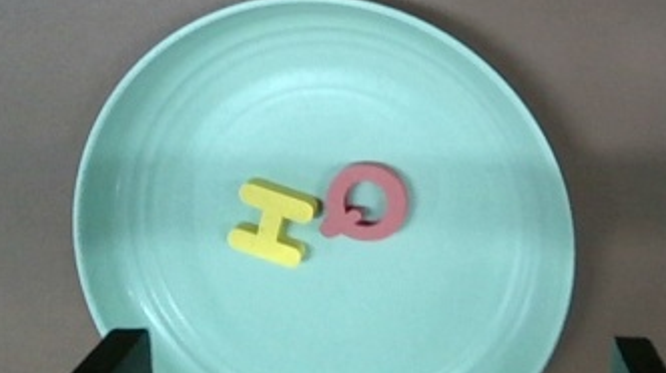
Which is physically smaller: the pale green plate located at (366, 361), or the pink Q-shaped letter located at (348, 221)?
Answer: The pink Q-shaped letter
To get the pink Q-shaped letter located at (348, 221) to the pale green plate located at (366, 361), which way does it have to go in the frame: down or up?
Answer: Down
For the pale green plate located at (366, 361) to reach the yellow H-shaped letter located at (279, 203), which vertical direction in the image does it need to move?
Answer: Up
